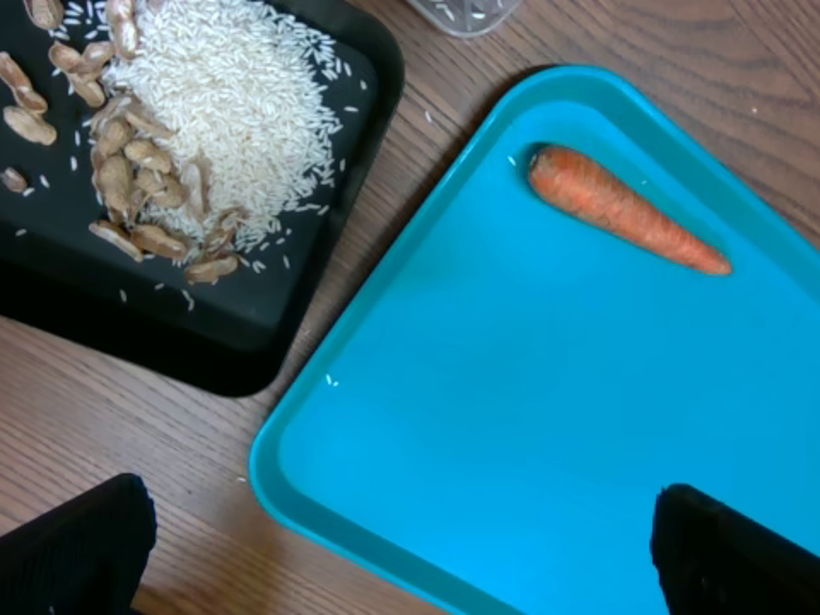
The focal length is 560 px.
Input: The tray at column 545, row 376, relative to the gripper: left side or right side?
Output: right
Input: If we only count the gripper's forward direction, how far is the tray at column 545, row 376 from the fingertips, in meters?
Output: about 0.21m
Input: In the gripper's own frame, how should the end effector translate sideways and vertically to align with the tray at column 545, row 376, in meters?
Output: 0.08m right / 0.11m down
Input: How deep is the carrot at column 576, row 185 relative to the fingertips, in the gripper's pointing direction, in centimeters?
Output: about 20cm
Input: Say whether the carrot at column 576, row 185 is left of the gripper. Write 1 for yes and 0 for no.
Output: 0
